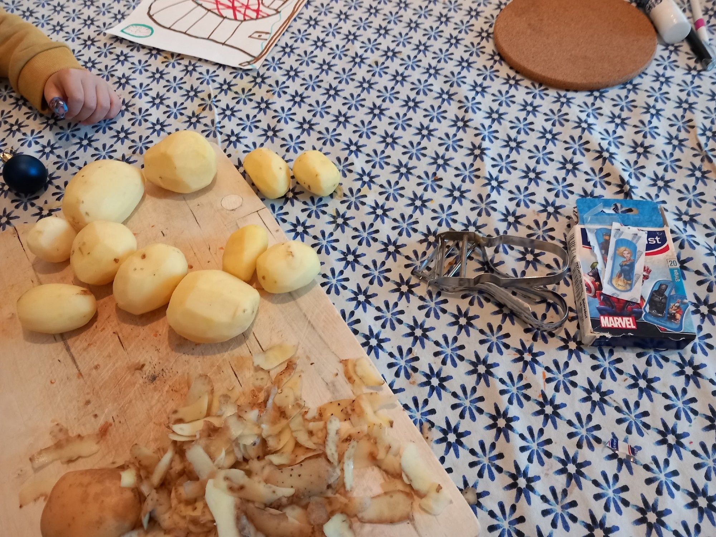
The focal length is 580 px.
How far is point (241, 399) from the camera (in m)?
0.375
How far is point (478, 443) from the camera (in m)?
0.377
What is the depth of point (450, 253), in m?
0.451
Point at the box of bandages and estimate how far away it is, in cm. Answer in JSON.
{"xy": [627, 276], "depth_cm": 41.3}
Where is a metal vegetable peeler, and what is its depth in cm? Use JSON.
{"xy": [492, 278], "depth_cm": 42.0}
